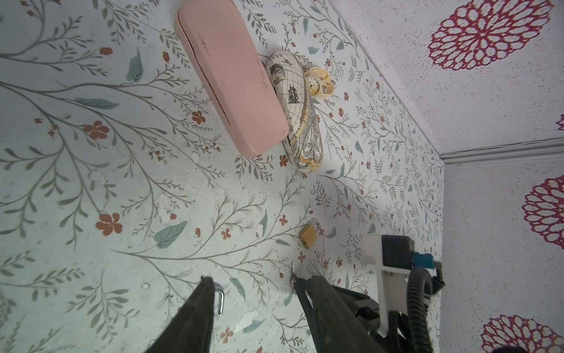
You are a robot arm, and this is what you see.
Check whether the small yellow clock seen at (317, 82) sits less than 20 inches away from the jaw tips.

yep

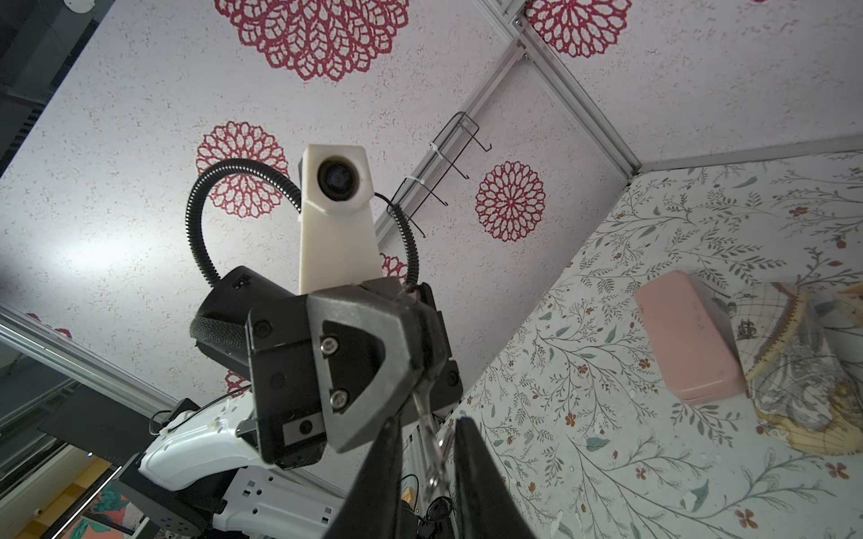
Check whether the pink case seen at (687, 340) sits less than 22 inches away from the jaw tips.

yep

